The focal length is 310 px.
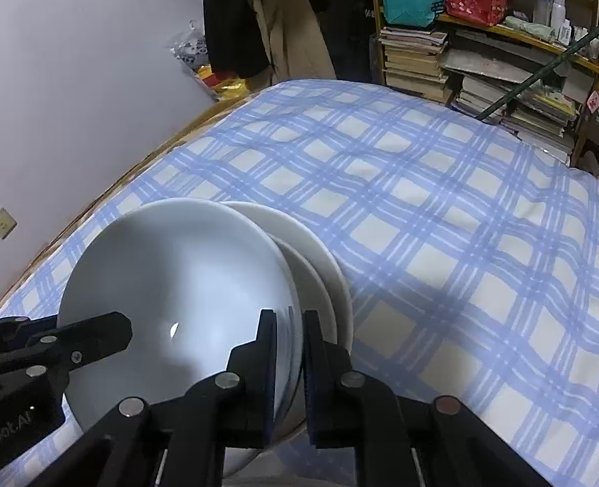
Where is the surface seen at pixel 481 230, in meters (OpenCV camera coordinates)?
(0.142, -0.009, 0.212)

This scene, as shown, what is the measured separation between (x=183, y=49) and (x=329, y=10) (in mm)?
489

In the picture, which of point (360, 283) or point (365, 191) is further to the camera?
point (365, 191)

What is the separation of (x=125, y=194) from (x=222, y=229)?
0.282 meters

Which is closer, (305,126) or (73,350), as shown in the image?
(73,350)

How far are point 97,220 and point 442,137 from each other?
0.400 m

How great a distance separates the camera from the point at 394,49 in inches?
30.05

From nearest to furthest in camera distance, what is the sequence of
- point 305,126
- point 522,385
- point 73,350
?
point 73,350 < point 522,385 < point 305,126

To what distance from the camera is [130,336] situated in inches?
5.08

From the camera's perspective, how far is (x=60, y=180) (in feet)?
2.690

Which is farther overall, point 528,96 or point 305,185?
point 528,96

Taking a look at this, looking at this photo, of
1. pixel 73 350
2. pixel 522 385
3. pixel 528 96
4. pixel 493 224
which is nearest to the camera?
pixel 73 350

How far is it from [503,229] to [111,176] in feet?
3.820

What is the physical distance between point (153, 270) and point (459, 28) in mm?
957

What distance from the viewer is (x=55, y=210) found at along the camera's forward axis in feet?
2.784

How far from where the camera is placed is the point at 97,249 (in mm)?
123

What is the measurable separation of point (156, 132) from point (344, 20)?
2.552ft

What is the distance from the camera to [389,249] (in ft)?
0.709

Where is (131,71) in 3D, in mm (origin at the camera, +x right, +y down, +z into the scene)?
(-561, -579, 816)

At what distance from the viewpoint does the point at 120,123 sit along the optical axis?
0.892m

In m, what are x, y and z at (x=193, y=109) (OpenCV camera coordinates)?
(-0.409, -0.521, 1.074)

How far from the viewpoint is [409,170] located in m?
0.263

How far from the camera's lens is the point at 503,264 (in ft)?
0.619
